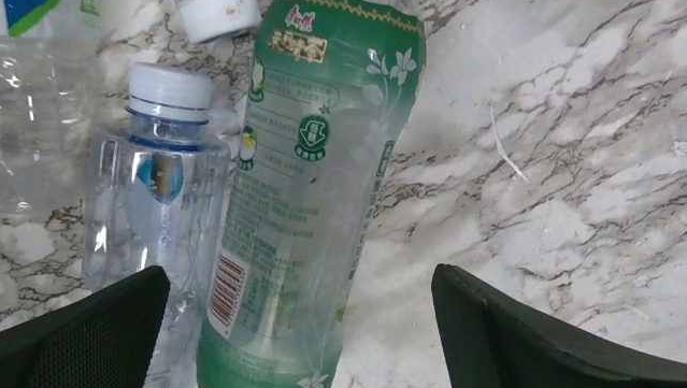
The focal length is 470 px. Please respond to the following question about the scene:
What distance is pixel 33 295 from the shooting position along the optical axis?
244mm

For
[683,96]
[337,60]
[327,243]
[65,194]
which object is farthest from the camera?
[683,96]

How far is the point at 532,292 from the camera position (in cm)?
24.3

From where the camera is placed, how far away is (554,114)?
22.0 centimetres

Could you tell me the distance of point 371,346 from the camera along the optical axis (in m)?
0.251

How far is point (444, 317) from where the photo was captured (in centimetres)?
14.0

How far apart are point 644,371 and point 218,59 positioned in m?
0.199

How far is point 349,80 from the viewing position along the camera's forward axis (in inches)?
6.05

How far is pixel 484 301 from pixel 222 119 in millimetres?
157

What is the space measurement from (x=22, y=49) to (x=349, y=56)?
0.377 ft

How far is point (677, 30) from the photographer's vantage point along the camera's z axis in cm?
21.1

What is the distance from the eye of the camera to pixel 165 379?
0.656 ft

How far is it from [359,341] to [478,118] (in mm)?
130

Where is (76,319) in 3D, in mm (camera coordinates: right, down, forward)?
(-56, 26, 93)

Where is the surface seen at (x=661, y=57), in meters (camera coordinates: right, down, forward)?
(0.140, -0.060, 0.214)

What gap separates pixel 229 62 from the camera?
0.215m

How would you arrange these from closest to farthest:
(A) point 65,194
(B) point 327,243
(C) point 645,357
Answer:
(C) point 645,357 < (B) point 327,243 < (A) point 65,194

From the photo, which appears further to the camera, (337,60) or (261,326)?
(261,326)

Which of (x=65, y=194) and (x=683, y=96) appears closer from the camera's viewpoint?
(x=65, y=194)

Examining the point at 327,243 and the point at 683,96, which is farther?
the point at 683,96

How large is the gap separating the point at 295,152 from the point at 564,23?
137 mm

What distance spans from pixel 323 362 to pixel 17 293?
180 mm

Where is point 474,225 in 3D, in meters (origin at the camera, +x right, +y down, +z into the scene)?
(0.065, 0.016, 0.234)
